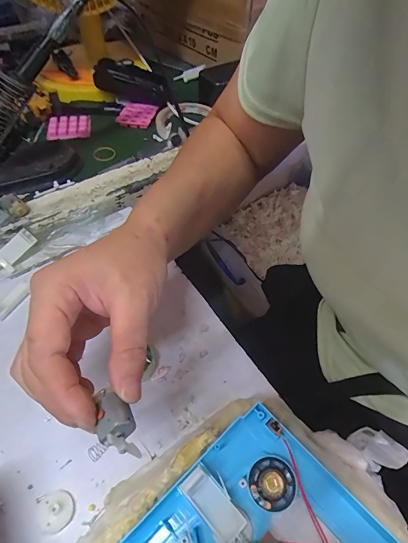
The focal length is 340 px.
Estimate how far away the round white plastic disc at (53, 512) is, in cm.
23.1
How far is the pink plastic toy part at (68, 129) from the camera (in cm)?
49.3
